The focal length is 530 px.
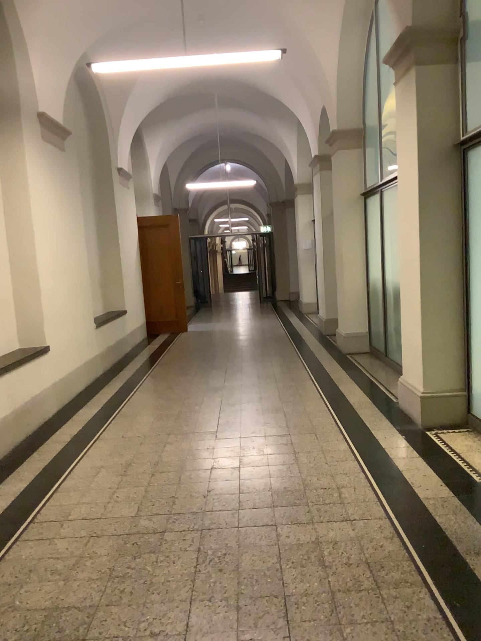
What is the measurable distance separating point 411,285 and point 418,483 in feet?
5.61

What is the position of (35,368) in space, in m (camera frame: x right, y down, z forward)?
(-1.85, 0.44, 4.77)

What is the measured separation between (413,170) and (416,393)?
5.75 feet

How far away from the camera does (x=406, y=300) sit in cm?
444

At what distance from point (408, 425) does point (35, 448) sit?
300cm

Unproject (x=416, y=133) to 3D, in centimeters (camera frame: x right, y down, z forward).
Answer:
(133, -142, 406)

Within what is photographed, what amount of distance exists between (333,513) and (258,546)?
20.1 inches

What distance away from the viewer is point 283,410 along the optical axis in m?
4.87

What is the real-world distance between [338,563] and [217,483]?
1.12 meters

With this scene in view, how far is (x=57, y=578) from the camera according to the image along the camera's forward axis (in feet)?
8.20

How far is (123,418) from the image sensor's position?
16.2 ft

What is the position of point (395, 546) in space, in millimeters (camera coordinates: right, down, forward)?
(749, 1104, 2584)

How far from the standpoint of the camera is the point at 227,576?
2.43 metres

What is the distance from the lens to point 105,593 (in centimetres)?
236

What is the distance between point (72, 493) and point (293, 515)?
4.74ft

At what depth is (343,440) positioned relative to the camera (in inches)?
158

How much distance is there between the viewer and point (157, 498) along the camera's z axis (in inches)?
128

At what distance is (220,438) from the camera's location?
14.0 ft
